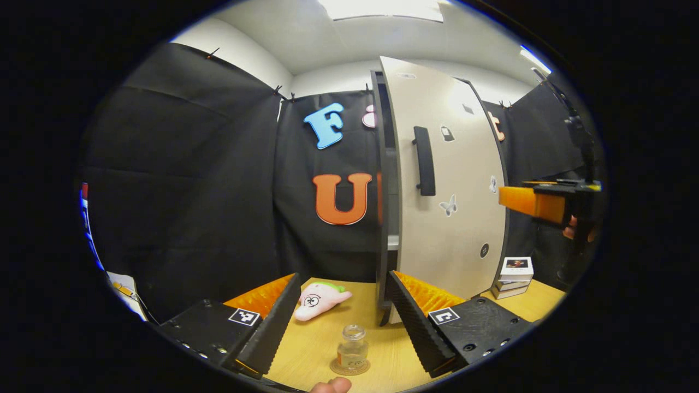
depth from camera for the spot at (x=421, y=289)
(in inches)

4.2 inches.

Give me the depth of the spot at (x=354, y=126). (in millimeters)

963 millimeters.

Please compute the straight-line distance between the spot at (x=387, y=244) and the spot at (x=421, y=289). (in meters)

0.302 meters.

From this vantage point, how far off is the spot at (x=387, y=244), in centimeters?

40.1 centimeters.

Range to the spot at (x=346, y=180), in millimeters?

907 millimeters.

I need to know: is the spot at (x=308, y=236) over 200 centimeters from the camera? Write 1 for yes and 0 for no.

0

